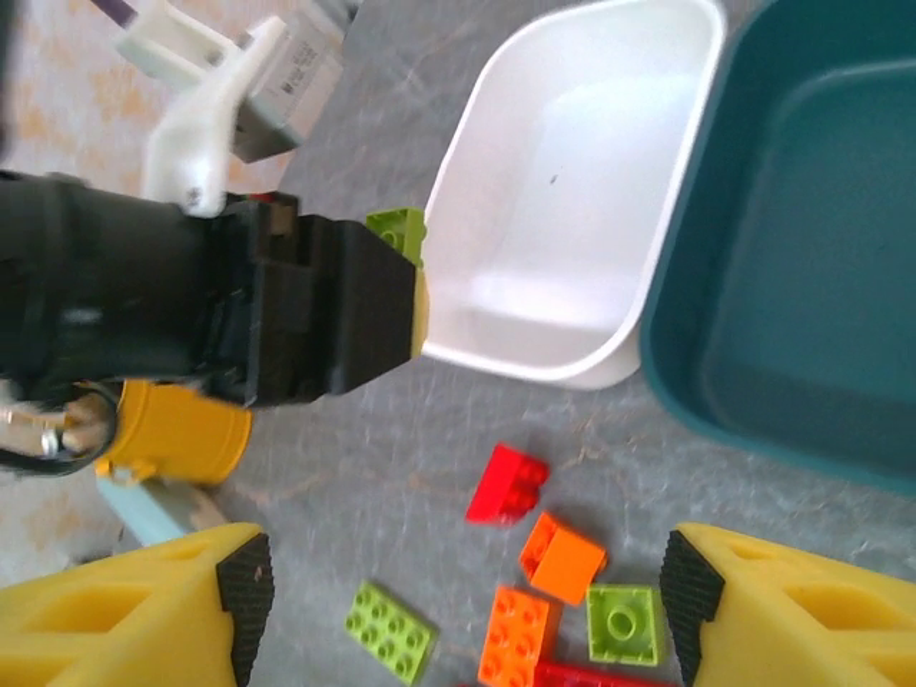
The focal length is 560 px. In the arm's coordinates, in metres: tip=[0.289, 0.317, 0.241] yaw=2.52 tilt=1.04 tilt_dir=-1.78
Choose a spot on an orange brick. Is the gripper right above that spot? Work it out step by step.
Orange brick: at (561, 561)
Where the gripper would land: (733, 587)
Gap right in the image ≈ -0.075 m
Gap up in the image ≈ 0.013 m
Image right, in the arm's axes = (cos(yaw), sin(yaw)) = (cos(2.52), sin(2.52)) = (-0.813, 0.582)
Image up, in the arm's axes = (-sin(yaw), cos(yaw)) = (-0.582, -0.813)
Move = gap right × image right + gap up × image up = -0.075 × (-0.813, 0.582) + 0.013 × (-0.582, -0.813) = (0.053, -0.054) m
Goal = tip + move = (0.289, 0.317) + (0.053, -0.054) = (0.342, 0.263) m
Length of the move = √(0.053² + (-0.054)²) = 0.076 m
Lined up (within 0.02 m)? 0.076 ≥ 0.02, so no
